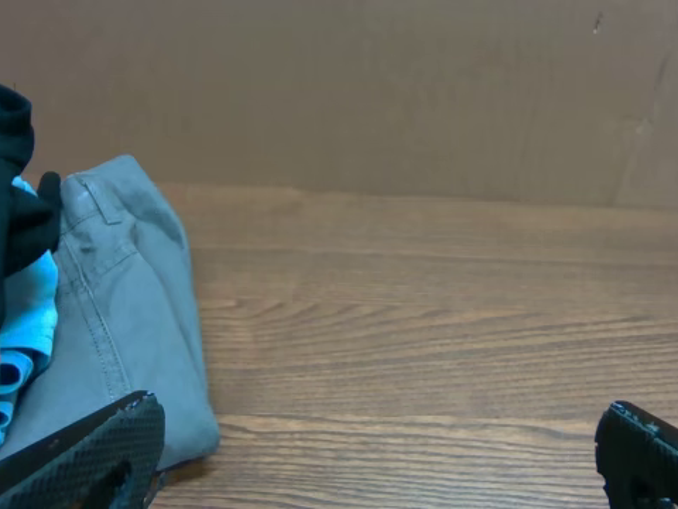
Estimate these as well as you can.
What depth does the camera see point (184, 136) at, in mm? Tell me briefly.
The estimated depth of point (184, 136) from the camera is 579mm.
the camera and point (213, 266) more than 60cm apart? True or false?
False.
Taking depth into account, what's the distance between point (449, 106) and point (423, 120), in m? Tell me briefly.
Between point (449, 106) and point (423, 120), the distance is 0.036m.
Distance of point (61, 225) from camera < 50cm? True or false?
True.
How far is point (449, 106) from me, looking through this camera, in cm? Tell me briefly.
Point (449, 106) lies at roughly 54.4cm from the camera.
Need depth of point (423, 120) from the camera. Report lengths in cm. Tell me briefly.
In this image, the depth of point (423, 120) is roughly 55.5cm.
